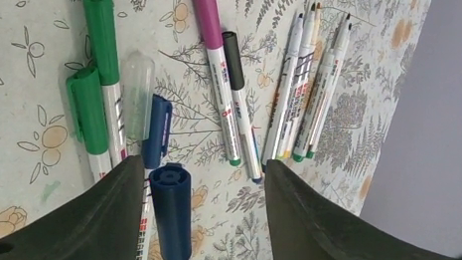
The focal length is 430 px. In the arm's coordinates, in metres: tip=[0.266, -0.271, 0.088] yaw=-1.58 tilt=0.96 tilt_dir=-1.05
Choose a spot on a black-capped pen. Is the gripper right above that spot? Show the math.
Black-capped pen: at (232, 63)
Where the gripper would land: (80, 108)
Offset right in the picture ≈ 0.109 m
Offset up in the picture ≈ -0.007 m (as if seen from straight overhead; perspective puts the point's pixel above the landing spot)
Picture right, in the arm's axes = (cos(yaw), sin(yaw)) = (cos(-1.58), sin(-1.58)) = (-0.009, -1.000)
Picture up, in the arm's axes = (-sin(yaw), cos(yaw)) = (1.000, -0.009)
Move = offset right * picture right + offset up * picture up = 0.109 * (-0.009, -1.000) + (-0.007) * (1.000, -0.009) = (-0.008, -0.109) m
New position = tip + move = (0.266, -0.271) + (-0.008, -0.109) = (0.258, -0.380) m
Length of the move = sqrt((-0.008)^2 + (-0.109)^2) = 0.109 m
Lined up (within 0.02 m)? 0.109 >= 0.02, so no
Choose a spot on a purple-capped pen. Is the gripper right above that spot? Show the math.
Purple-capped pen: at (207, 13)
Where the gripper would land: (80, 108)
Offset right in the picture ≈ 0.086 m
Offset up in the picture ≈ 0.028 m
Picture right, in the arm's axes = (cos(yaw), sin(yaw)) = (cos(-1.58), sin(-1.58)) = (-0.009, -1.000)
Picture up, in the arm's axes = (-sin(yaw), cos(yaw)) = (1.000, -0.009)
Move = offset right * picture right + offset up * picture up = 0.086 * (-0.009, -1.000) + 0.028 * (1.000, -0.009) = (0.027, -0.086) m
New position = tip + move = (0.266, -0.271) + (0.027, -0.086) = (0.293, -0.357) m
Length of the move = sqrt(0.027^2 + (-0.086)^2) = 0.090 m
Lined up (within 0.02 m)? 0.090 >= 0.02, so no
